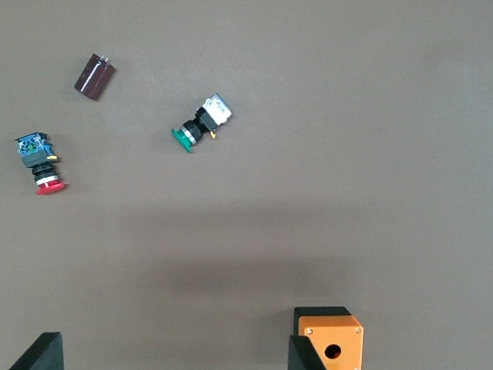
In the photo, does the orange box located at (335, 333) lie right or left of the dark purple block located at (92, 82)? right
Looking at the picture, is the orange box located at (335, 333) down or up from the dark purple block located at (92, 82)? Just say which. down
